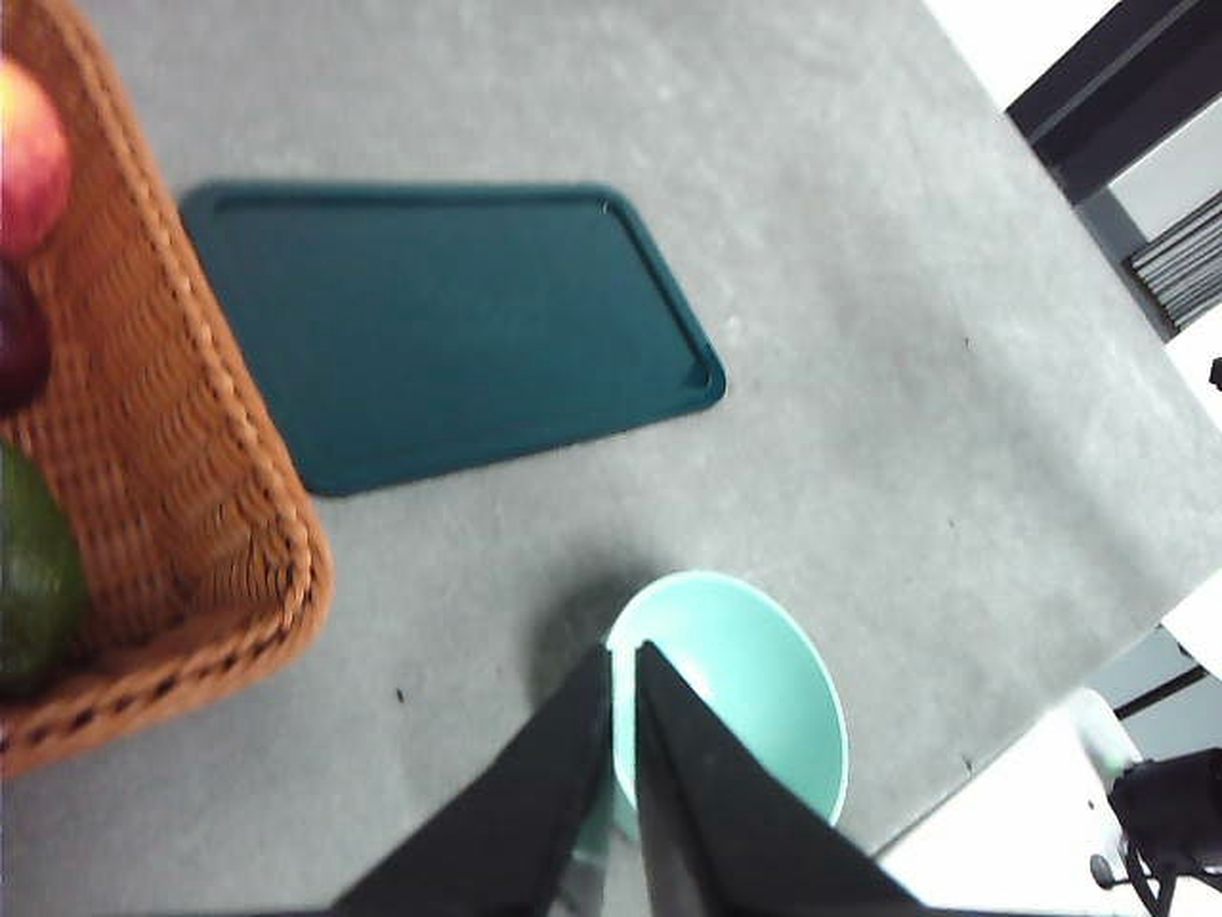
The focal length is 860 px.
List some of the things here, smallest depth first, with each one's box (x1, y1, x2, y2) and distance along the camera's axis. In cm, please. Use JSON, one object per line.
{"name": "green avocado", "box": [0, 441, 88, 697], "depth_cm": 24.7}
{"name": "red apple", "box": [0, 262, 50, 413], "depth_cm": 27.3}
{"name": "red apple", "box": [0, 57, 71, 258], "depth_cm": 29.1}
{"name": "brown wicker basket", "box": [0, 0, 332, 776], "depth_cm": 29.9}
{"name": "mint green cup", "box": [605, 571, 848, 839], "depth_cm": 39.4}
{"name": "dark green tray", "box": [181, 183, 726, 495], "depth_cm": 40.7}

